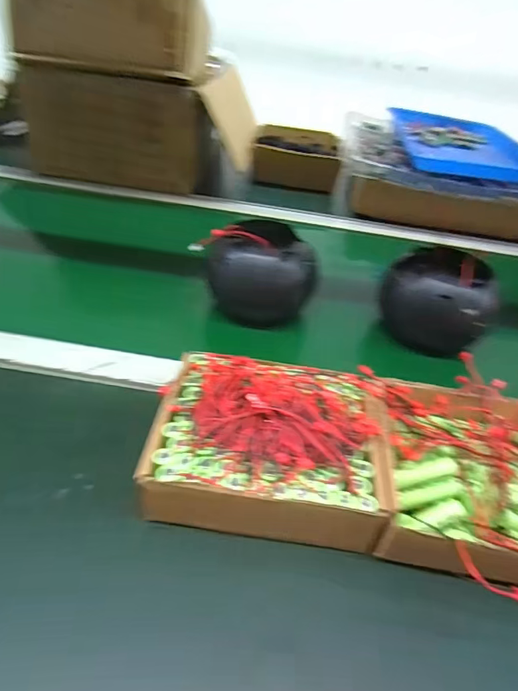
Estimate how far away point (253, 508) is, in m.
0.306
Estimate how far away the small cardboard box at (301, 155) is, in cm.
99.1
